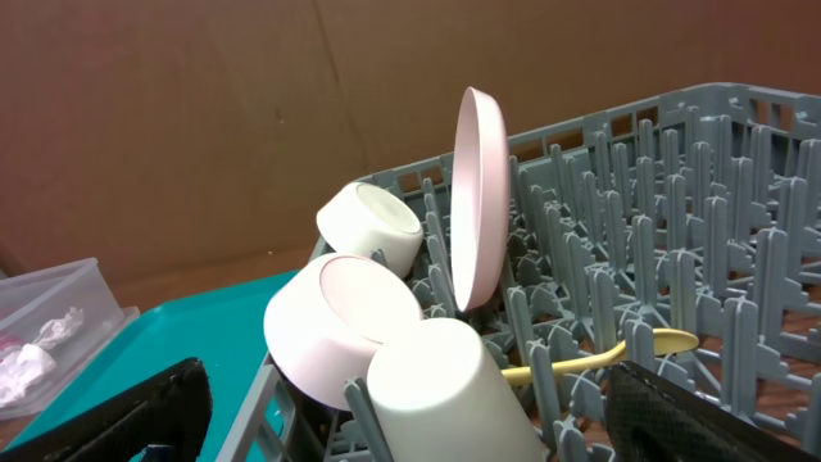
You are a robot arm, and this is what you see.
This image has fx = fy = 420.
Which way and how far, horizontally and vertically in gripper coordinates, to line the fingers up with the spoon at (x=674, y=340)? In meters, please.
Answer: Move 0.179 m to the right and 0.113 m down.
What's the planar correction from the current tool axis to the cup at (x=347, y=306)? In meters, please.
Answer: In the tool frame, pointing the fingers straight at the cup at (x=347, y=306) calls for a shift of 0.041 m to the left and 0.091 m down.
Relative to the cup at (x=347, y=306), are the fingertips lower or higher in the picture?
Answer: In the picture, the fingertips appear lower than the cup at (x=347, y=306).
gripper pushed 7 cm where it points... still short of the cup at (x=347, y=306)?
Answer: Yep
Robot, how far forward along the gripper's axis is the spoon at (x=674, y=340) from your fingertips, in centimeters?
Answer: 15.1 cm more.
